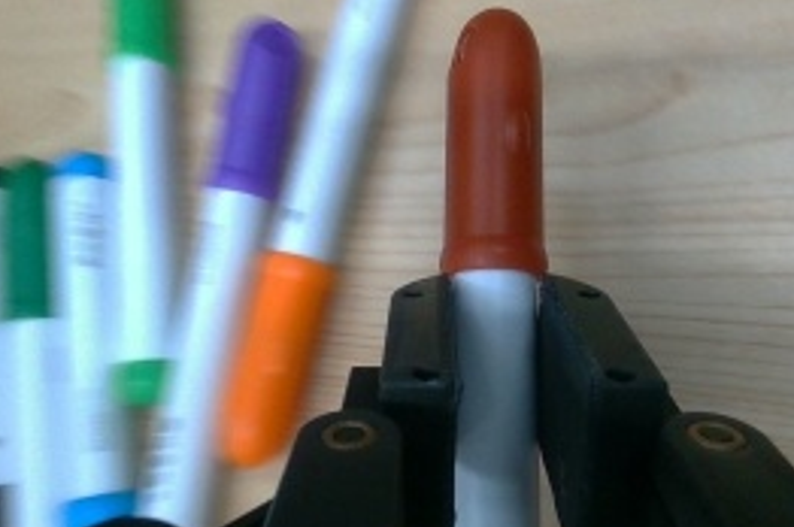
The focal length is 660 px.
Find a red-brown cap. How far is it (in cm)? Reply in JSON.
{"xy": [492, 140], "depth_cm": 10.4}
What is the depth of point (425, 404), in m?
0.08
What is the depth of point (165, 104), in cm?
17.4
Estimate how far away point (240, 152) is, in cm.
15.8
